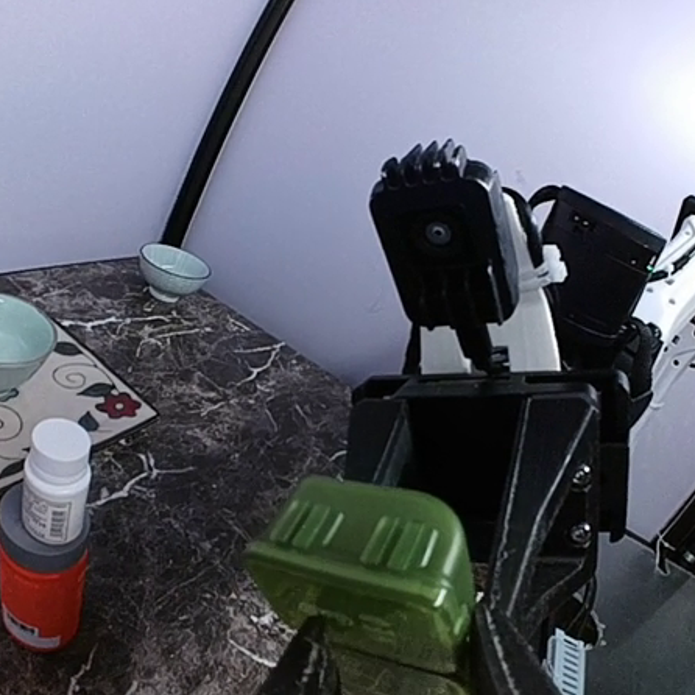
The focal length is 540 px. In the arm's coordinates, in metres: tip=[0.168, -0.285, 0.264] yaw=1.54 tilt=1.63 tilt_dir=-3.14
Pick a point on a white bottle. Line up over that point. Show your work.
White bottle: pixel (58, 472)
Spot straight below the gripper: (390, 654)
Error right in the picture: about -0.118 m
Error up in the picture: about 0.099 m
Picture right, in the arm's axes = (cos(yaw), sin(yaw)) = (cos(1.54), sin(1.54)) = (0.031, 1.000)
Picture up, in the arm's axes = (-sin(yaw), cos(yaw)) = (-1.000, 0.031)
Move = error right * picture right + error up * picture up = -0.118 * (0.031, 1.000) + 0.099 * (-1.000, 0.031) = (-0.103, -0.115) m
Goal = tip + move = (0.168, -0.285) + (-0.103, -0.115) = (0.065, -0.400) m
Length of the move = sqrt((-0.103)^2 + (-0.115)^2) = 0.154 m
Lined up to begin with (within 0.02 m)? 0.154 >= 0.02, so no
